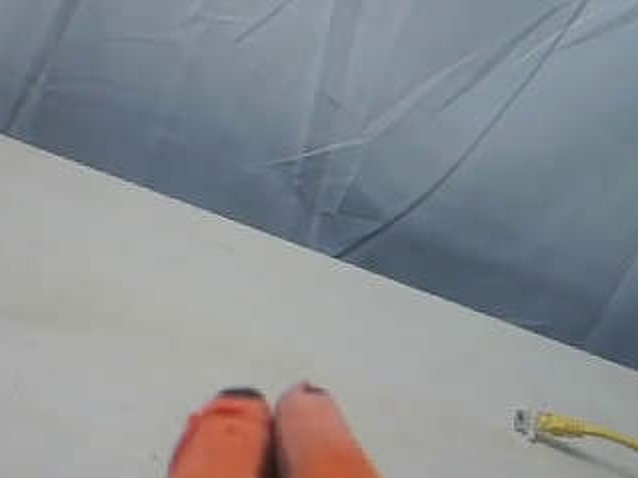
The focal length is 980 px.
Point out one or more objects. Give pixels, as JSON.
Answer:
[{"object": "cable", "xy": [627, 445]}]

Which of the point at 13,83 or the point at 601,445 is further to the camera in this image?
the point at 13,83

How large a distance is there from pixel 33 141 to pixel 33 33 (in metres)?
0.084

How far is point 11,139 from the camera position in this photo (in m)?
0.671

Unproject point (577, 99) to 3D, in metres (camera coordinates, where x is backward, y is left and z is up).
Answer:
(-0.772, -0.199, 0.109)

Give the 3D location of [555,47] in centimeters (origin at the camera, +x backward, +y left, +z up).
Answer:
(-75.4, -17.8, 14.6)

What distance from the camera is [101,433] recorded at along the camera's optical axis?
0.445 meters

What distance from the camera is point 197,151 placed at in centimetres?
77.6

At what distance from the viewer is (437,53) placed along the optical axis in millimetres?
753

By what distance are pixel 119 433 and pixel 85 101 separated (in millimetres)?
363

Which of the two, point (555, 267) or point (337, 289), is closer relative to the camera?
point (337, 289)

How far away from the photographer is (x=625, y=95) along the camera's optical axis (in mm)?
772

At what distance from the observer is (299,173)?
2.596ft

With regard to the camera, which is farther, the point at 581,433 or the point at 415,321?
the point at 415,321

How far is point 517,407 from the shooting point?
25.30 inches

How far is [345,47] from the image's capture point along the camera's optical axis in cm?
74.7

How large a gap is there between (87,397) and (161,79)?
1.133 ft

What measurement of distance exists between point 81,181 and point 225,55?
160 millimetres
